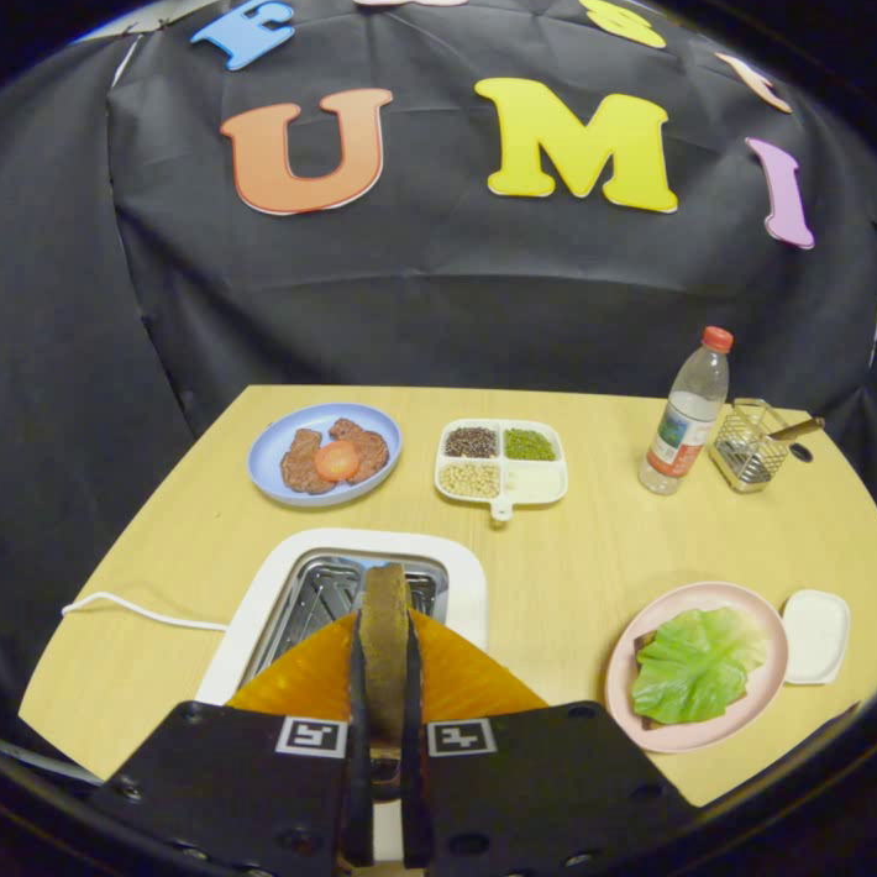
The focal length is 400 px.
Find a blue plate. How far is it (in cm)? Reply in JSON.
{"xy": [316, 418], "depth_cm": 58.2}
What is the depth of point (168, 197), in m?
0.502
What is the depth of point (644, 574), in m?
0.336
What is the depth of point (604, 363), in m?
0.700
